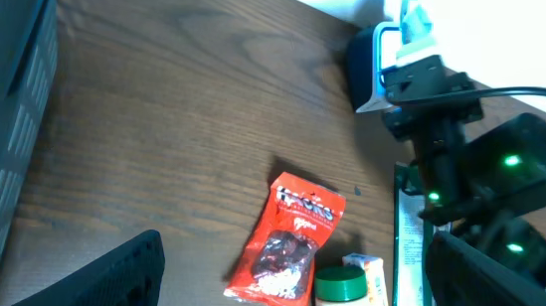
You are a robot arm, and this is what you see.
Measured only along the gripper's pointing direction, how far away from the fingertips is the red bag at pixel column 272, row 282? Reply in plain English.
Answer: The red bag at pixel column 272, row 282 is 7.3 in ahead.
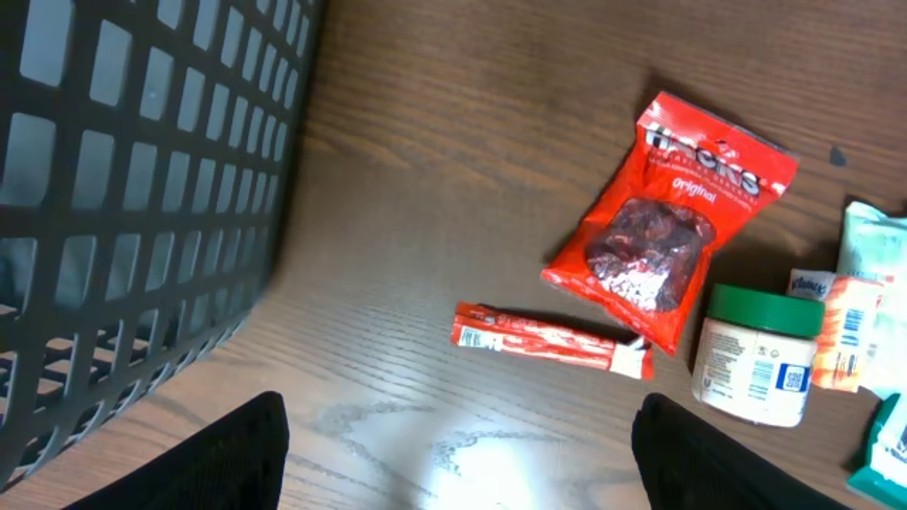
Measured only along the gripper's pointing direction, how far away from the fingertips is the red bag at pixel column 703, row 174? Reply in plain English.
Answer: The red bag at pixel column 703, row 174 is 9.3 in ahead.
